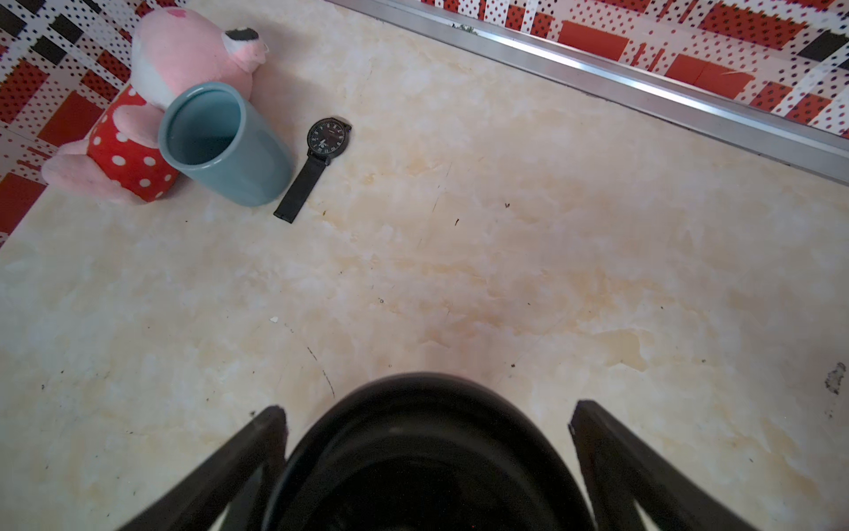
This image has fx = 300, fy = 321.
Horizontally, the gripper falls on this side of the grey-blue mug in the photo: right
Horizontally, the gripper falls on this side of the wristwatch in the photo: right
